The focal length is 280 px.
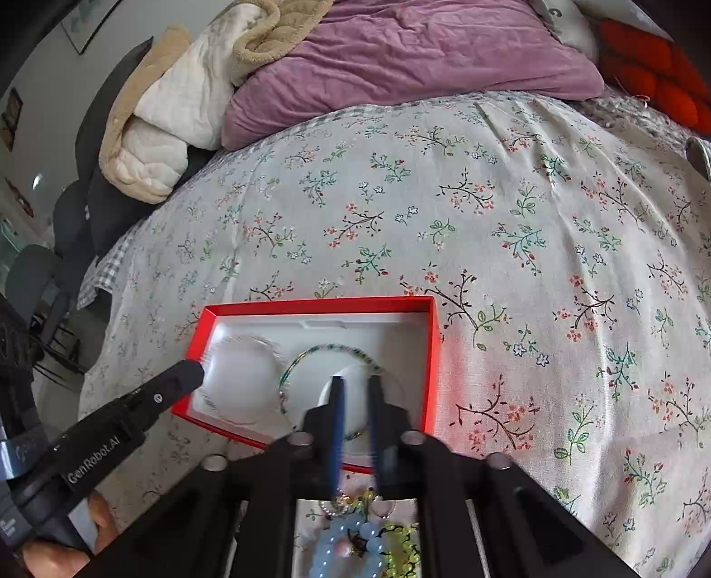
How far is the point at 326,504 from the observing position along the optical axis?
5.55 inches

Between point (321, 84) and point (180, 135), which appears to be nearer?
point (321, 84)

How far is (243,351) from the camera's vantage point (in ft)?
0.63

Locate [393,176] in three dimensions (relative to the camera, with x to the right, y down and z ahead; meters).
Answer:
(0.040, -0.118, 0.274)

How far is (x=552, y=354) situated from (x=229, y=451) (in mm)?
255

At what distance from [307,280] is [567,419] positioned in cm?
23.3

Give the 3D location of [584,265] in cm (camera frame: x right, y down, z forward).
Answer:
(17.9, -2.3, 16.5)

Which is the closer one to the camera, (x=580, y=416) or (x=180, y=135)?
(x=580, y=416)

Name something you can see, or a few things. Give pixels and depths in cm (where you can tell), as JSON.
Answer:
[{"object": "pale blue bead bracelet", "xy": [351, 552]}, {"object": "red box", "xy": [434, 357], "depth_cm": 13.0}, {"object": "purple pillow", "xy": [414, 54]}, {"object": "cream blanket", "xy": [174, 109], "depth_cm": 44.1}, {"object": "green beaded bracelet", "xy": [342, 348]}, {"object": "silver crystal bracelet", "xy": [260, 342]}]

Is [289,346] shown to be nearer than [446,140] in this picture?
Yes

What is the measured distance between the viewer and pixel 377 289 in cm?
21.7

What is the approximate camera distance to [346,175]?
0.957 ft

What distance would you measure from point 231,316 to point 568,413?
0.25 metres

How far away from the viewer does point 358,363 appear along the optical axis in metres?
0.16

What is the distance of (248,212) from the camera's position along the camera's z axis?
0.33 metres

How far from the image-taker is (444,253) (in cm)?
21.6

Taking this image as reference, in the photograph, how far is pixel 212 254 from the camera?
0.34m

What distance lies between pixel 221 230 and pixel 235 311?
0.604 ft
